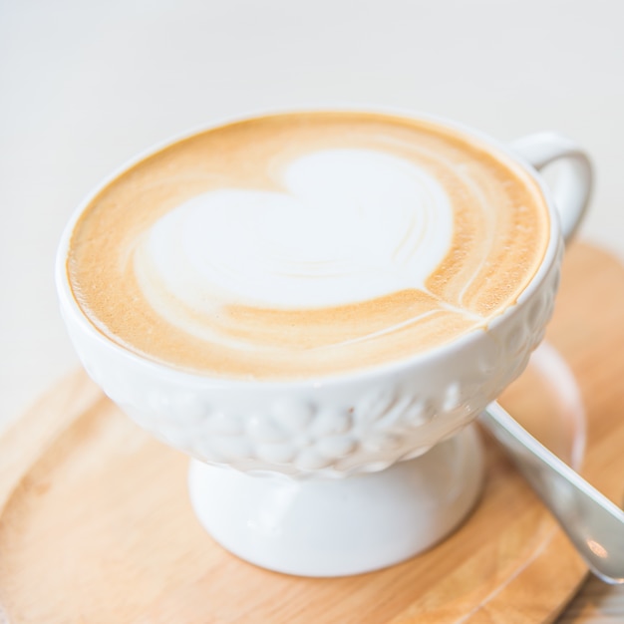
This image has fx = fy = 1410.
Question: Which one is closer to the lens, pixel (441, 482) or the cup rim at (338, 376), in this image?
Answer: The cup rim at (338, 376) is nearer the lens.

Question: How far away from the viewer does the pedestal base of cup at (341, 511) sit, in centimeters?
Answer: About 31.6 cm.

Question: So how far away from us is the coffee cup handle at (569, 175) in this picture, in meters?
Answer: 0.353 m from the camera.

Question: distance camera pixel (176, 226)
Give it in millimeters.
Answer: Pixel (176, 226) sits about 310 mm away.

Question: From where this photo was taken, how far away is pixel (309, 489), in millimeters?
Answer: Roughly 316 mm from the viewpoint.

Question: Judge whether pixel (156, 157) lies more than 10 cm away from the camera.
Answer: Yes

